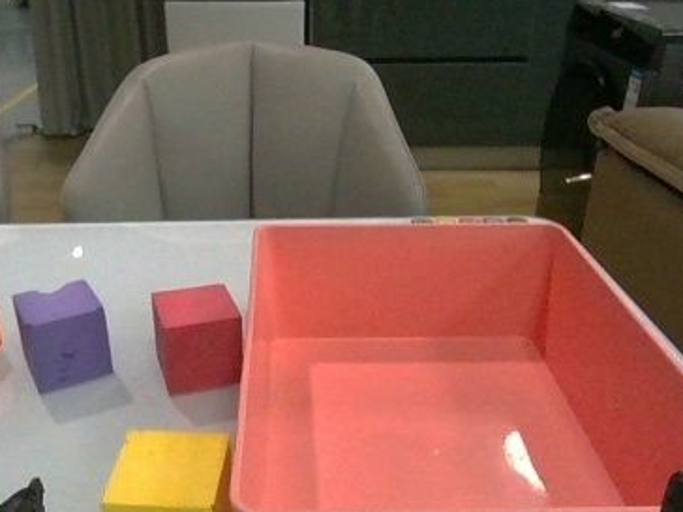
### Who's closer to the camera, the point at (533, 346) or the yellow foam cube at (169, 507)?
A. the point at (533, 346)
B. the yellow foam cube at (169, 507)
B

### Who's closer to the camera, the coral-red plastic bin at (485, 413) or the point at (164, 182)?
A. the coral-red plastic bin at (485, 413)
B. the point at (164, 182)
A

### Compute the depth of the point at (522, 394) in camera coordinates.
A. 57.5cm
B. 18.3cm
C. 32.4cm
A

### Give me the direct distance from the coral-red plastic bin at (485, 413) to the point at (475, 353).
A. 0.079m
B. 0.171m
A

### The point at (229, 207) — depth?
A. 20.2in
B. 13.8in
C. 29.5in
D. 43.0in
D

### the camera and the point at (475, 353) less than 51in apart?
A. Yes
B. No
A

